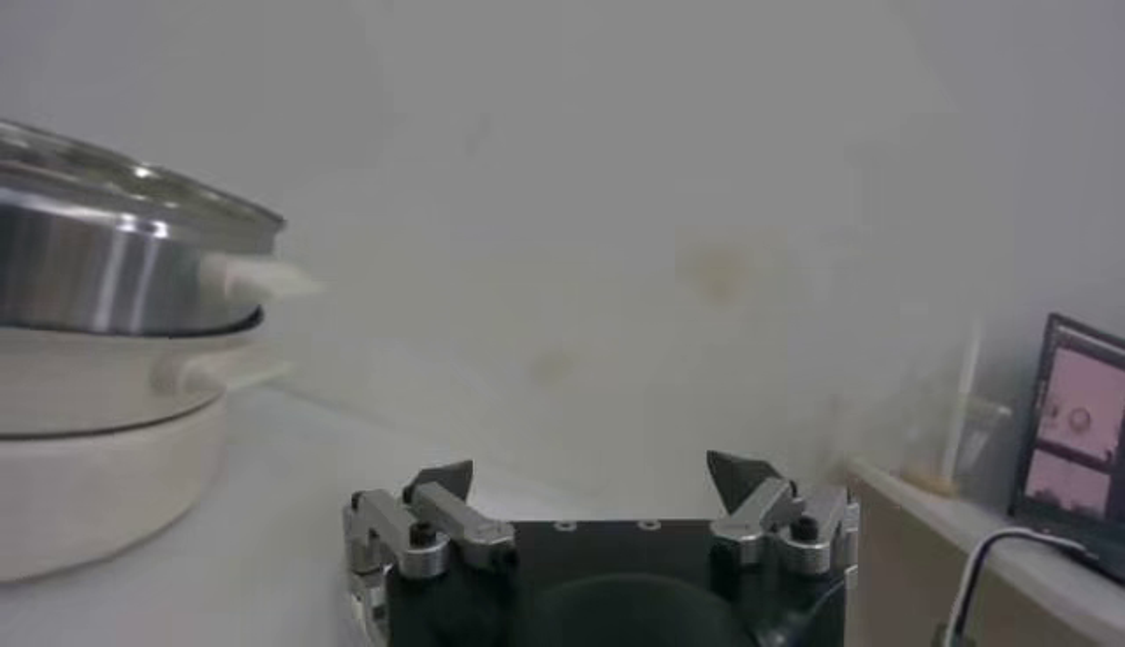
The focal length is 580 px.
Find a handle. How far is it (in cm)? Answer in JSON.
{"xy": [248, 280], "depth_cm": 33.4}
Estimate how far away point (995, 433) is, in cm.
68.3
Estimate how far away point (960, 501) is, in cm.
68.8
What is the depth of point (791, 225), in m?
0.715
